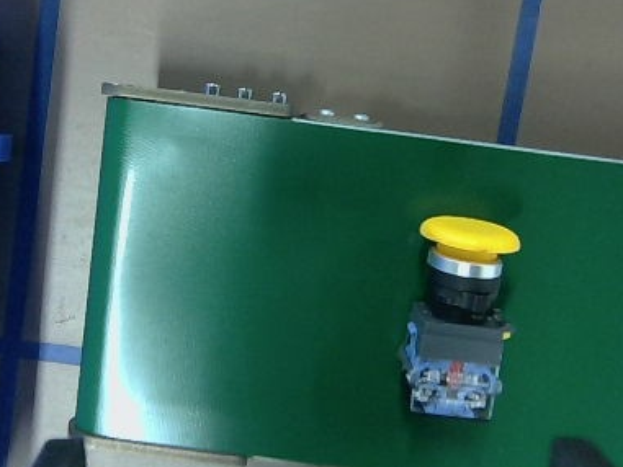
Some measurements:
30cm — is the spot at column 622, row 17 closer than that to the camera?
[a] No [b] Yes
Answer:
a
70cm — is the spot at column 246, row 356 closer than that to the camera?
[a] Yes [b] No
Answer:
a
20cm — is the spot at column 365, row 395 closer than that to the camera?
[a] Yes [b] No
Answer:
b
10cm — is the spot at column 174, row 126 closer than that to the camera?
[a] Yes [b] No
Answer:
b
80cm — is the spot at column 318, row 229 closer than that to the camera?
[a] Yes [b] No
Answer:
a
